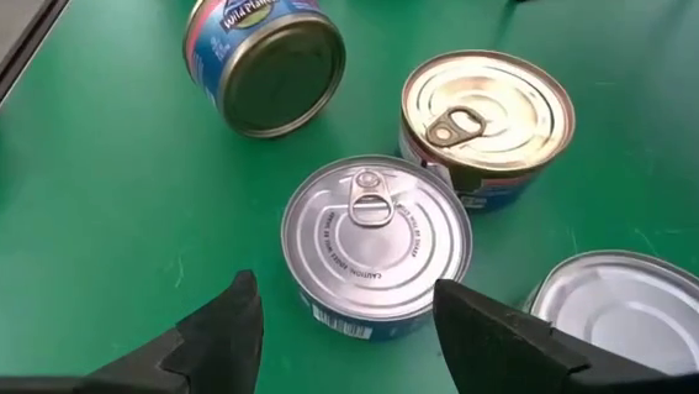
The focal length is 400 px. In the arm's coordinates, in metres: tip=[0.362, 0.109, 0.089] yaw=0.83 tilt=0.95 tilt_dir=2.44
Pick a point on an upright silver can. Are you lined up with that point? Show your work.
Upright silver can: at (377, 241)
Spot straight below the gripper: (348, 374)
Offset right in the picture ~ 0.015 m
Offset up in the picture ~ 0.050 m
Picture right, in the arm's axes = (cos(yaw), sin(yaw)) = (cos(0.83), sin(0.83)) = (0.675, 0.738)
Picture up, in the arm's axes = (-sin(yaw), cos(yaw)) = (-0.738, 0.675)
Move = offset right * picture right + offset up * picture up = 0.015 * (0.675, 0.738) + 0.050 * (-0.738, 0.675) = (-0.027, 0.045) m
New position = tip + move = (0.362, 0.109) + (-0.027, 0.045) = (0.335, 0.154) m
Length of the move = sqrt((-0.027)**2 + 0.045**2) = 0.052 m
Lined up (within 0.02 m)? 0.052 >= 0.02, so no
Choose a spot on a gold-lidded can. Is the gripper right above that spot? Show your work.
Gold-lidded can: at (488, 117)
Spot straight below the gripper: (348, 374)
Offset right in the picture ~ 0.076 m
Offset up in the picture ~ 0.113 m
Picture right, in the arm's axes = (cos(yaw), sin(yaw)) = (cos(0.83), sin(0.83)) = (0.675, 0.738)
Picture up, in the arm's axes = (-sin(yaw), cos(yaw)) = (-0.738, 0.675)
Move = offset right * picture right + offset up * picture up = 0.076 * (0.675, 0.738) + 0.113 * (-0.738, 0.675) = (-0.032, 0.132) m
New position = tip + move = (0.362, 0.109) + (-0.032, 0.132) = (0.330, 0.241) m
Length of the move = sqrt((-0.032)**2 + 0.132**2) = 0.136 m
Lined up (within 0.02 m)? 0.136 >= 0.02, so no
